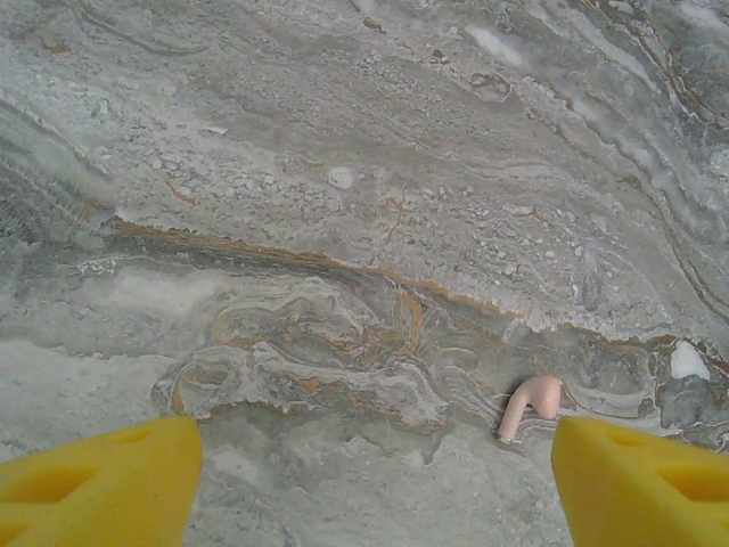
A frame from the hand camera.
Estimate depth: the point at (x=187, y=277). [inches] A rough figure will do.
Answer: 6 inches
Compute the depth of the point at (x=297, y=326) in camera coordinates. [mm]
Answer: 167 millimeters
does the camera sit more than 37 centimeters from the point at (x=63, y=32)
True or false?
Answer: false
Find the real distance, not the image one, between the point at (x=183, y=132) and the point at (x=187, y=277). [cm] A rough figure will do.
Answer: 6 centimeters
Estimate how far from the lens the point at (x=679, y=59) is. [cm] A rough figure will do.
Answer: 26 centimeters
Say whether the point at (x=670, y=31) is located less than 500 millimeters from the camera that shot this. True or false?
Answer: true
